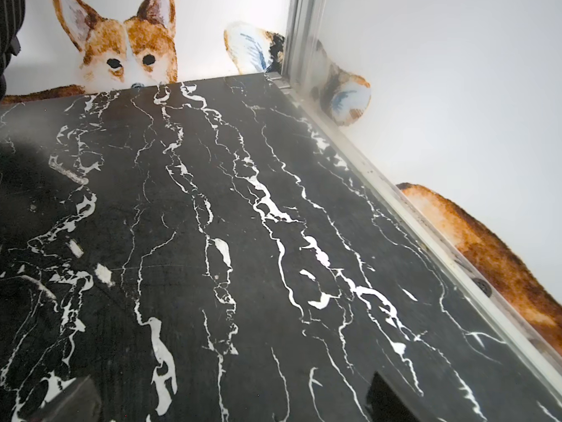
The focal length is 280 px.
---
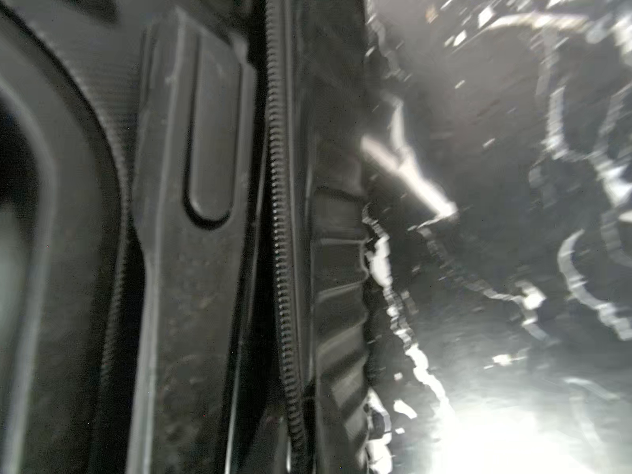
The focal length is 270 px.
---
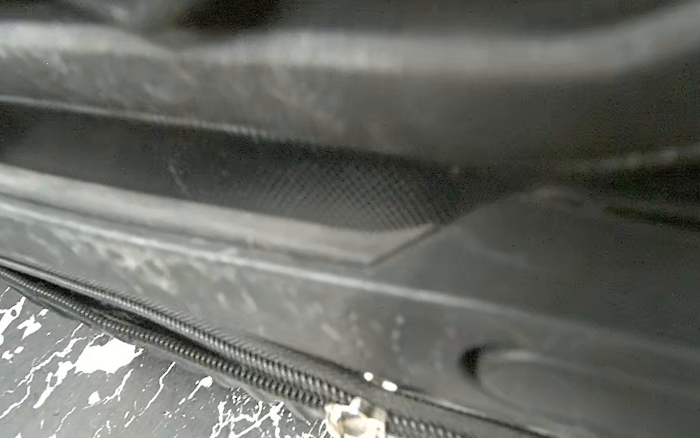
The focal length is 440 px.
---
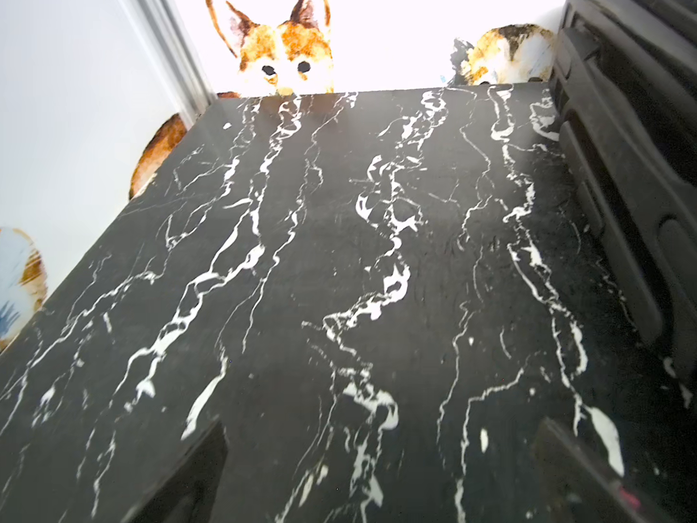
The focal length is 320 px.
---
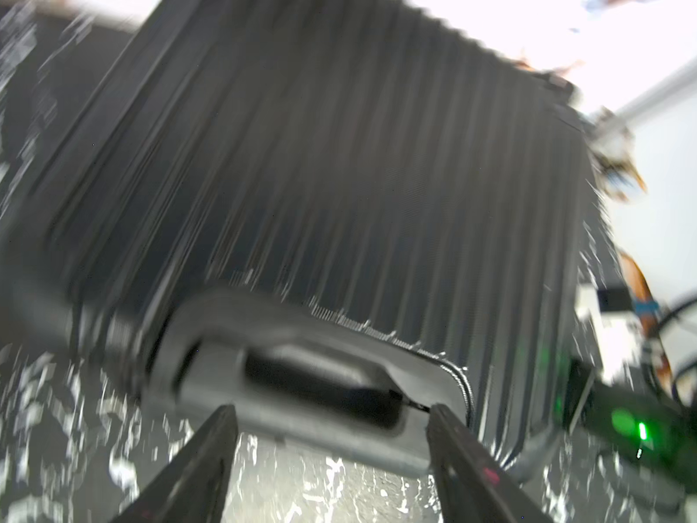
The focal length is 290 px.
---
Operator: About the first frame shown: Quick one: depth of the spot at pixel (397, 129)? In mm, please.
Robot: around 344mm
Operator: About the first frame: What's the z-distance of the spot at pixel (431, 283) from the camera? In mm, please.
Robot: around 216mm
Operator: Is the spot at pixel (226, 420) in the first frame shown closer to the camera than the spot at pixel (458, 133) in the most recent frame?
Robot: yep
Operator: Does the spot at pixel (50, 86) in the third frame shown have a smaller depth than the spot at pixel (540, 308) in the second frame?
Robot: yep
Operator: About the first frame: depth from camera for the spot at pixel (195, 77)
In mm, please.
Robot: around 424mm
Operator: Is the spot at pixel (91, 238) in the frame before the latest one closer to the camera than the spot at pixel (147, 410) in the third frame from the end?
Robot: nope
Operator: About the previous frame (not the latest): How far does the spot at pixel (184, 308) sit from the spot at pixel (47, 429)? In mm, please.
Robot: around 82mm
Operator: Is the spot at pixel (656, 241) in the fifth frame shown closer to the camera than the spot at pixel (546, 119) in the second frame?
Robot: nope
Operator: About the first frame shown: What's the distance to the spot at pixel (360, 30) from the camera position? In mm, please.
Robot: around 364mm
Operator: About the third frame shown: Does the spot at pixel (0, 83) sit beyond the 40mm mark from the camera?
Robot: yep
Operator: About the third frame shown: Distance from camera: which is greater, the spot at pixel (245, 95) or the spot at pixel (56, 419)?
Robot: the spot at pixel (56, 419)
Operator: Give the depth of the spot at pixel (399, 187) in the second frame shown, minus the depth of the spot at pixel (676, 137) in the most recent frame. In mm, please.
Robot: -408mm
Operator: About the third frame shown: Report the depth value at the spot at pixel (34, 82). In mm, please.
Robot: around 62mm
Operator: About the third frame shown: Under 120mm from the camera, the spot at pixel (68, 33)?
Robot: yep
